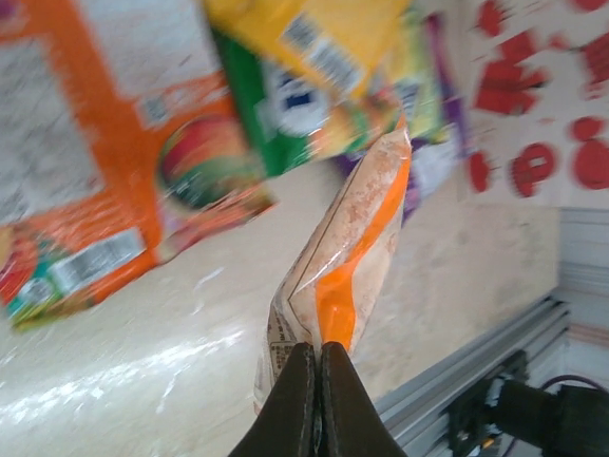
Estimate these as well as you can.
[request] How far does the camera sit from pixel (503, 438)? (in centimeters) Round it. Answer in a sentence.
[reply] Pixel (503, 438) has a depth from the camera of 53 cm.
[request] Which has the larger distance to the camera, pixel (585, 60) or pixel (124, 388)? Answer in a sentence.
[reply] Between pixel (585, 60) and pixel (124, 388), the one lying at greater depth is pixel (585, 60).
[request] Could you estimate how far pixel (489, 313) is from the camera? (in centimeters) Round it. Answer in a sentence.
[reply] The photo places pixel (489, 313) at a depth of 49 cm.
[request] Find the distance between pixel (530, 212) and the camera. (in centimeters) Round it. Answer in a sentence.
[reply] Along the camera's viewing axis, pixel (530, 212) is 55 cm out.
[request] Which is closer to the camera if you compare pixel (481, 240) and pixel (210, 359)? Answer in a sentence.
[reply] Checking pixel (481, 240) against pixel (210, 359), the one with less depth is pixel (210, 359).
